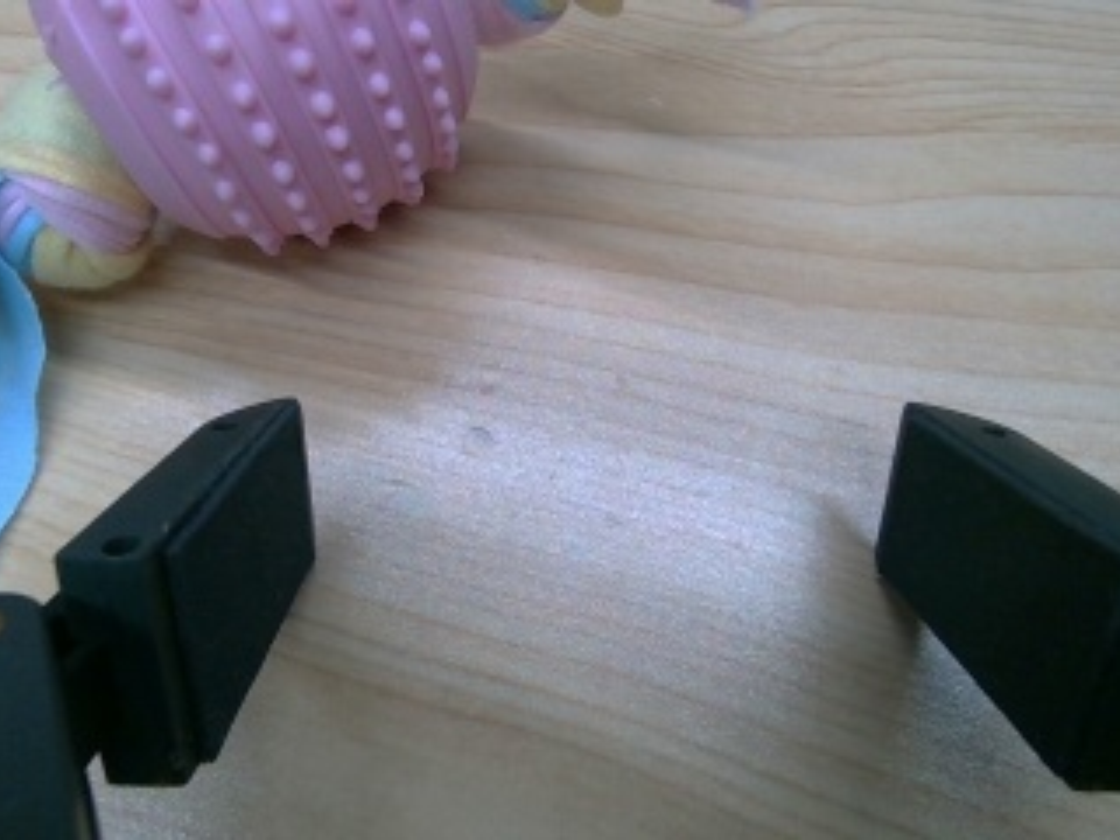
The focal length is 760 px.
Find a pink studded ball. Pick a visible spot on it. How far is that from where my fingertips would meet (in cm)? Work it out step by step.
Where the fingertips would meet: at (594, 464), depth: about 11.2 cm
Pink studded ball: at (274, 110), depth: about 8.9 cm
Ahead = object depth - fingertip depth = 8.9 - 11.2 = -2.3 cm
Right of the fingertips: about -3.9 cm
Down from the fingertips: about -4.3 cm
Distance = sqrt(ahead^2 + right^2 + down^2) = sqrt((-2.3)^2 + (-3.9)^2 + (-4.3)^2) = 6.2 cm
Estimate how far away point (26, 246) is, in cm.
10.2
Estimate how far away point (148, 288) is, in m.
0.122
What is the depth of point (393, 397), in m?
0.113
